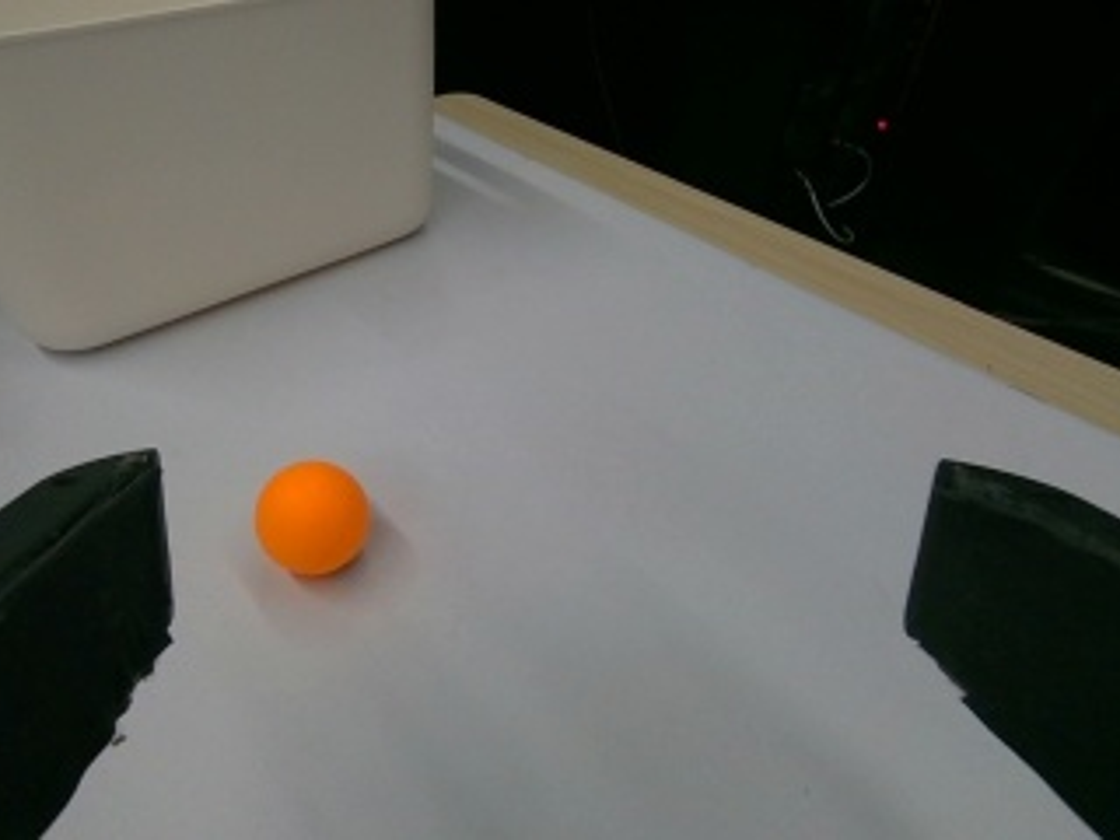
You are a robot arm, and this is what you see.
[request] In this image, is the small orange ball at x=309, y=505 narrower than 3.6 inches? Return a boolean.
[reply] true
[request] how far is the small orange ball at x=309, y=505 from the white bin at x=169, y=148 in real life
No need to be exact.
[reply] roughly 7 inches
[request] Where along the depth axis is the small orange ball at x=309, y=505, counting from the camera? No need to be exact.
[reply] roughly 10 inches
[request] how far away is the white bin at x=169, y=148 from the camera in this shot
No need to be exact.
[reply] roughly 13 inches
